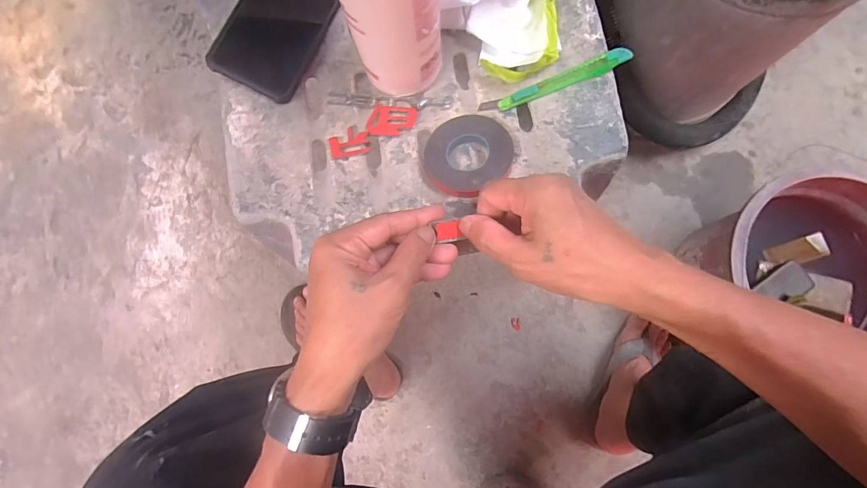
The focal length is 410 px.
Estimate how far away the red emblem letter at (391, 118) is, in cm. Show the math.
Edge pixels: (367, 119), (415, 123)
True size parallel to the image plane ≈ 4.8 cm
Apparent size = √((415 - 367)² + (123 - 119)²) = 48 px
Distance = focal length × true size / apparent size = 410 × 4.8 / 48 = 41.0 cm
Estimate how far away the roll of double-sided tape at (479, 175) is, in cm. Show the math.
Edge pixels: (422, 155), (515, 155)
True size parallel to the image plane ≈ 8.6 cm
Apparent size = 515 - 422 = 93 px
Distance = focal length × true size / apparent size = 410 × 8.6 / 93 = 37.9 cm
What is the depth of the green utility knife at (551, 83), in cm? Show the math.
Edge pixels: (479, 111), (629, 49)
True size parallel to the image plane ≈ 15.5 cm
Apparent size = √((629 - 479)² + (111 - 49)²) = 162 px
Distance = focal length × true size / apparent size = 410 × 15.5 / 162 = 39.2 cm
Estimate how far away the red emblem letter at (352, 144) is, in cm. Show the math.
Edge pixels: (329, 145), (368, 136)
True size parallel to the image plane ≈ 4.0 cm
Apparent size = √((368 - 329)² + (145 - 136)²) = 40 px
Distance = focal length × true size / apparent size = 410 × 4.0 / 40 = 41.0 cm
